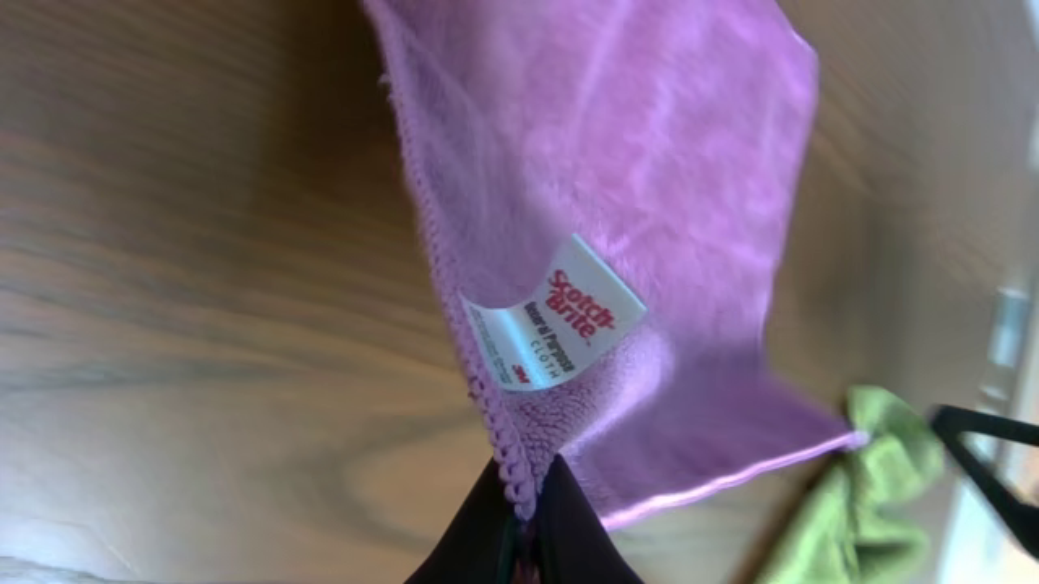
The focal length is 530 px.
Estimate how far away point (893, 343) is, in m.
0.506
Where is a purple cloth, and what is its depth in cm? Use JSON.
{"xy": [604, 119], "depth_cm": 23.7}
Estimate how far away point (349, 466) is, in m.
0.191
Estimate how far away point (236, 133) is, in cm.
15.5
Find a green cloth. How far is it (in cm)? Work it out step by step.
Position in the image: (849, 544)
Endpoints: (818, 485), (928, 539)
Apparent span = √((928 - 818)² + (539 - 485)²) = 123 px
Real span ≈ 10.2 cm
Distance from the camera = focal length × real span / apparent span = 530 × 10.2 / 123 = 44.0 cm
